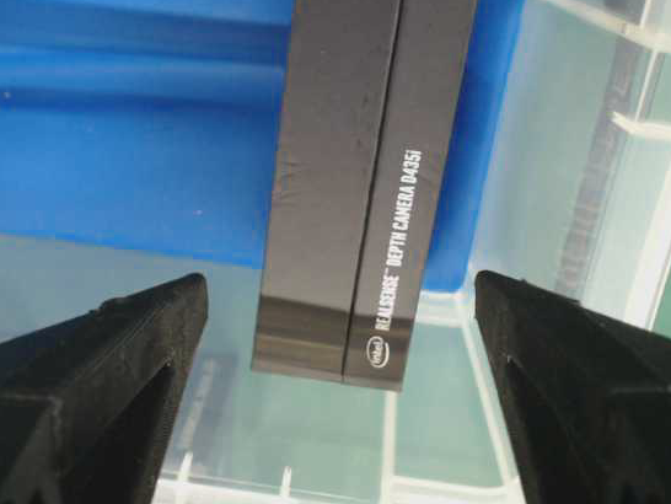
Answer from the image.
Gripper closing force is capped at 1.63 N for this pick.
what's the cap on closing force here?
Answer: The closing force is capped at 1.63 N.
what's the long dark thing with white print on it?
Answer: It's a box labelled Intel RealSense Depth Camera D435i.
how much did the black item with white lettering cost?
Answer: can't tell from the photo
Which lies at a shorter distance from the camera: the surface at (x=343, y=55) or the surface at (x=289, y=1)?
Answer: surface at (x=343, y=55)
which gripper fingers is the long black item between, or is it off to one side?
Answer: between the left and right fingers
